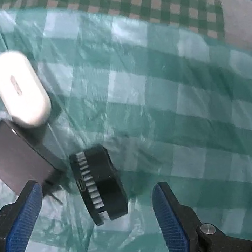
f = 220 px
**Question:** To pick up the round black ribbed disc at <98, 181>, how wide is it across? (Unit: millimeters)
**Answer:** 27

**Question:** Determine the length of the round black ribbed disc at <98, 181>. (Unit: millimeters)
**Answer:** 54

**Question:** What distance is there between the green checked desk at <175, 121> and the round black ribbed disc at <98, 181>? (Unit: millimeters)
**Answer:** 104

